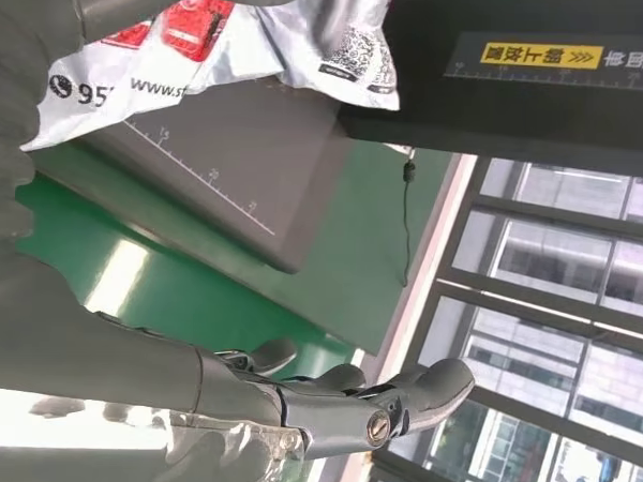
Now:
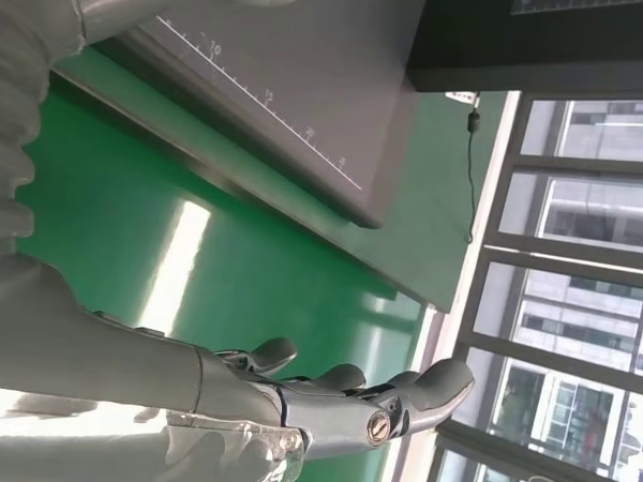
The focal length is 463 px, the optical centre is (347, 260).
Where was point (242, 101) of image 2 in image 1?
[130, 143]
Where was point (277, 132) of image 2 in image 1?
[172, 176]
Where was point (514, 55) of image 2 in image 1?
[440, 117]
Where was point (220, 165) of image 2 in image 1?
[109, 203]
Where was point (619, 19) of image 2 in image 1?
[540, 98]
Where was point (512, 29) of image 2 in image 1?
[441, 91]
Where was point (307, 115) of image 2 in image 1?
[212, 159]
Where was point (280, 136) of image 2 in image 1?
[176, 180]
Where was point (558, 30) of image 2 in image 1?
[483, 99]
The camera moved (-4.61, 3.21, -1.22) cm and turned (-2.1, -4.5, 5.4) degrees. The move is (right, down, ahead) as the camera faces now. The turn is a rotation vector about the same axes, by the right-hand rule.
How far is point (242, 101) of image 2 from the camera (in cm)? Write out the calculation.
Same point in image 1: (130, 143)
Lens distortion: small
With the camera's turn undone = (130, 143) rotated by (2.1, 4.5, -5.4) degrees = (161, 148)
Disparity in x = 161 - 242 = -81 px
Pixels from centre = 161 - 347 = -186 px
Depth = (focal length * move right - pixels from centre * move ahead) / disparity = (463 * (-4.61) - (-186) * (-1.22)) / (-81) = (-2134.43 - 226.92) / (-81) = -2361.35 / (-81) = 29.2 cm
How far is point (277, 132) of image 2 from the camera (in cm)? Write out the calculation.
Same point in image 1: (172, 176)
Lens distortion: small
With the camera's turn undone = (172, 176) rotated by (2.1, 4.5, -5.4) degrees = (204, 176)
Disparity in x = 204 - 277 = -73 px
Pixels from centre = 204 - 347 = -143 px
Depth = (focal length * move right - pixels from centre * move ahead) / disparity = (463 * (-4.61) - (-143) * (-1.22)) / (-73) = (-2134.43 - 174.46) / (-73) = -2308.89 / (-73) = 31.6 cm
